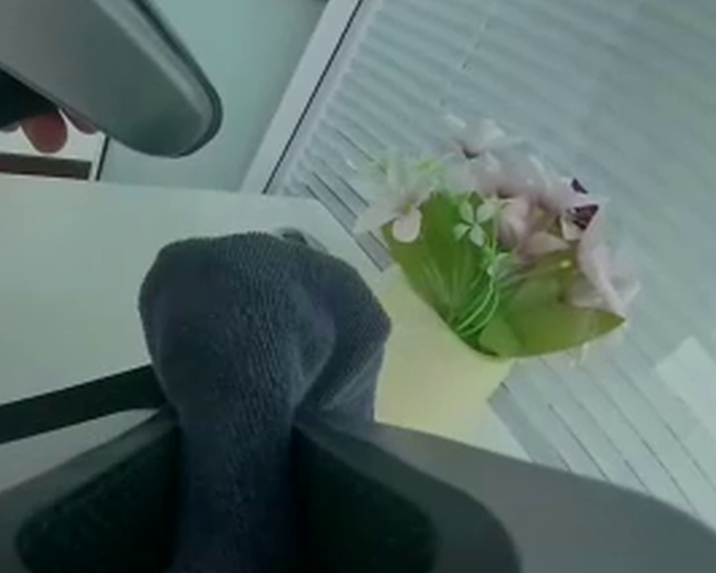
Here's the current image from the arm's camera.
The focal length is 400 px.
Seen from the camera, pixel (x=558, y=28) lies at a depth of 13 in.
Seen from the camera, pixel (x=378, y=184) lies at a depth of 11 in.
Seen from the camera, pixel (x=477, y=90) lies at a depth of 15 in.
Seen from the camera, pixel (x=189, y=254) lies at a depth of 4 in.
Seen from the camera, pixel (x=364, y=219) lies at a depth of 11 in.
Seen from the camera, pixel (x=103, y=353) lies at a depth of 8 in.
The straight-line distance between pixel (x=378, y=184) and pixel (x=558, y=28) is 10 in.
